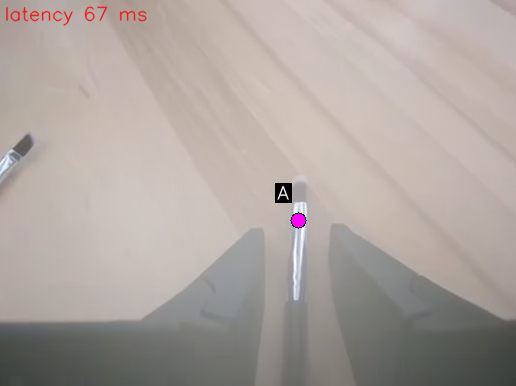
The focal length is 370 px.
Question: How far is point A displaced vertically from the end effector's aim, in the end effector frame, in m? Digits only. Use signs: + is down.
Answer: -0.016

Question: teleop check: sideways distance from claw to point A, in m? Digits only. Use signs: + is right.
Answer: -0.003

